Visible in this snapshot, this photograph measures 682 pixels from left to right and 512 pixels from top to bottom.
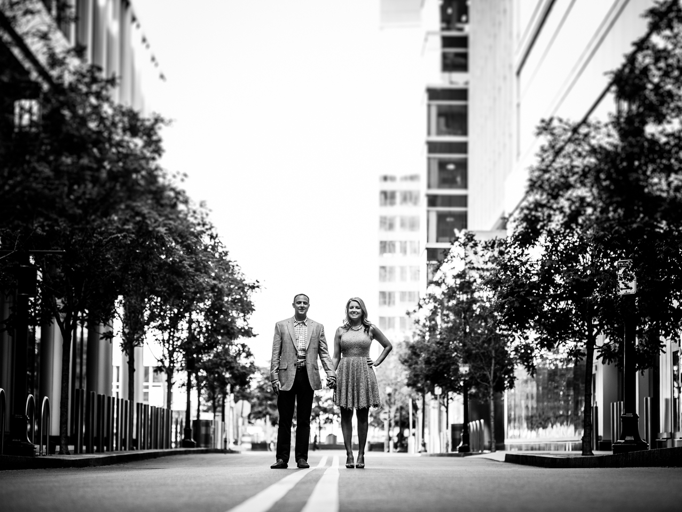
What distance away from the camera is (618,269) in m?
21.7

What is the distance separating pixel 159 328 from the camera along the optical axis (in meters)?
32.6

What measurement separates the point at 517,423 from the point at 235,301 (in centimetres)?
1774

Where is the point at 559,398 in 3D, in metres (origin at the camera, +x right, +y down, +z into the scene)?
(7.33, 4.78, 39.92)

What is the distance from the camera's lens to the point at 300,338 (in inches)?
589

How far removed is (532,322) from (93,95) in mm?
11442

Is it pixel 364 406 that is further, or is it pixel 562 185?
pixel 562 185

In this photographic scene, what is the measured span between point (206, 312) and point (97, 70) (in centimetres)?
2182

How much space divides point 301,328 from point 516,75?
1890 inches

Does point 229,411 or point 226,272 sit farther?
point 229,411

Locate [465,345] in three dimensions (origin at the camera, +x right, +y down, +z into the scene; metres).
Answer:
(4.04, 2.91, 38.68)

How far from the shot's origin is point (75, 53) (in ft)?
51.3

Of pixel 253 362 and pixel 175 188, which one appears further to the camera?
pixel 253 362

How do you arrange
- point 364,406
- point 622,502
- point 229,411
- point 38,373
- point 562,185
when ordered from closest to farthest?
point 622,502, point 364,406, point 562,185, point 38,373, point 229,411

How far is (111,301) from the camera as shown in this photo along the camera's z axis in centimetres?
2422

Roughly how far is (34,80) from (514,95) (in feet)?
161

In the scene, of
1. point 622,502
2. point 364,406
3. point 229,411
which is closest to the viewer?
point 622,502

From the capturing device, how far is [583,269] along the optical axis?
893 inches

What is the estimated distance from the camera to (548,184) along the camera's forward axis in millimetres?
20776

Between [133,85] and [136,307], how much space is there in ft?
17.1

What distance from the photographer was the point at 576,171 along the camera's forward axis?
1988 centimetres

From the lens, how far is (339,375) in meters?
14.8

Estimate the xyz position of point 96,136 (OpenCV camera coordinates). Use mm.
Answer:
(-3332, -1626, 16270)
